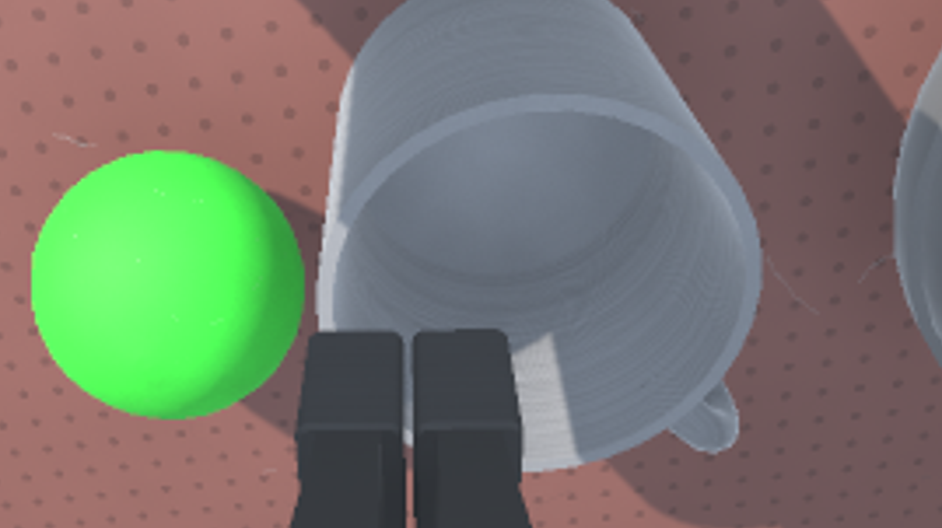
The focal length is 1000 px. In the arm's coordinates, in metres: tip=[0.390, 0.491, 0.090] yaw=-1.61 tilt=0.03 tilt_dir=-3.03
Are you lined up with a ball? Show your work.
Ball: at (166, 284)
Going straight down, the gripper lands at: (403, 148)
Offset right in the picture: about -0.051 m
Offset up in the picture: about -0.040 m
Picture right, in the arm's axes = (cos(yaw), sin(yaw)) = (cos(-1.61), sin(-1.61)) = (-0.039, -0.999)
Picture up, in the arm's axes = (-sin(yaw), cos(yaw)) = (0.999, -0.039)
Move = offset right * picture right + offset up * picture up = -0.051 * (-0.039, -0.999) + (-0.040) * (0.999, -0.039) = (-0.038, 0.053) m
Goal = tip + move = (0.390, 0.491) + (-0.038, 0.053) = (0.352, 0.544) m
Length of the move = sqrt((-0.038)^2 + 0.053^2) = 0.065 m
Lined up (within 0.02 m)? 0.065 >= 0.02, so no
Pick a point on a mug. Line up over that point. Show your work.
Mug: at (541, 215)
Going straight down, the gripper lands at: (403, 148)
Offset right in the picture: about 0.037 m
Offset up in the picture: about -0.055 m
Picture right, in the arm's axes = (cos(yaw), sin(yaw)) = (cos(-1.61), sin(-1.61)) = (-0.039, -0.999)
Picture up, in the arm's axes = (-sin(yaw), cos(yaw)) = (0.999, -0.039)
Move = offset right * picture right + offset up * picture up = 0.037 * (-0.039, -0.999) + (-0.055) * (0.999, -0.039) = (-0.056, -0.035) m
Goal = tip + move = (0.390, 0.491) + (-0.056, -0.035) = (0.334, 0.456) m
Length of the move = sqrt((-0.056)^2 + (-0.035)^2) = 0.066 m
Lined up to begin with (within 0.02 m)? 0.066 >= 0.02, so no
